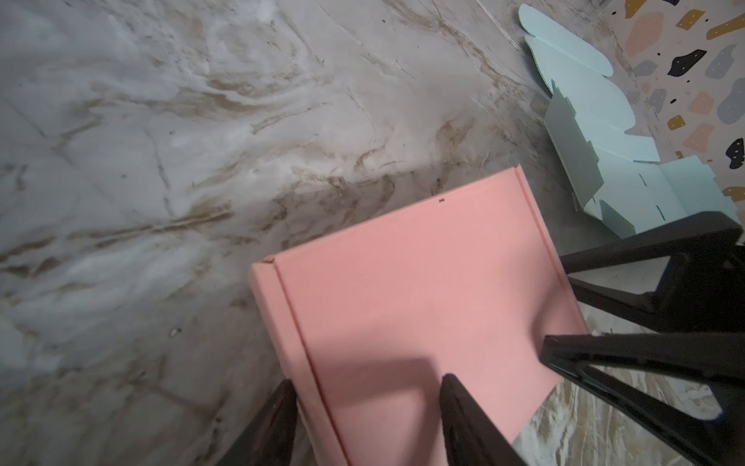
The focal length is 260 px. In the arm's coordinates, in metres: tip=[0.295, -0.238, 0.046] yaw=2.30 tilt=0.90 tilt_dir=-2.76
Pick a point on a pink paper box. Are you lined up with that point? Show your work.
Pink paper box: at (435, 290)
Where the gripper would land, going straight down: (365, 396)
Gap right in the image ≈ 0.026 m
Gap up in the image ≈ 0.035 m
Image right, in the arm's axes = (cos(yaw), sin(yaw)) = (cos(2.30), sin(2.30)) = (-0.666, 0.746)
Image up, in the arm's axes = (-sin(yaw), cos(yaw)) = (-0.746, -0.666)
Move = gap right × image right + gap up × image up = 0.026 × (-0.666, 0.746) + 0.035 × (-0.746, -0.666) = (-0.043, -0.004) m
New position = tip + move = (0.295, -0.238) + (-0.043, -0.004) = (0.252, -0.242) m
Distance to move = √((-0.043)² + (-0.004)²) = 0.043 m
Lined up (within 0.02 m)? 0.043 ≥ 0.02, so no
